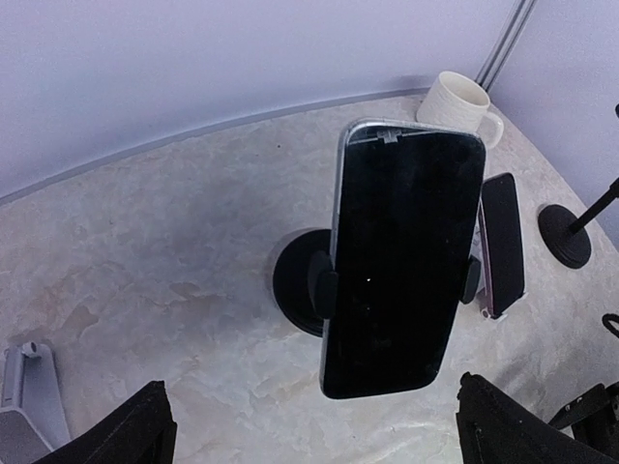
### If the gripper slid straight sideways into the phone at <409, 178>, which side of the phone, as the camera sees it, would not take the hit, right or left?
right

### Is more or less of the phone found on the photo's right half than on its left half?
more

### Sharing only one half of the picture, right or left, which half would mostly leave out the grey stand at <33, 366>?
right

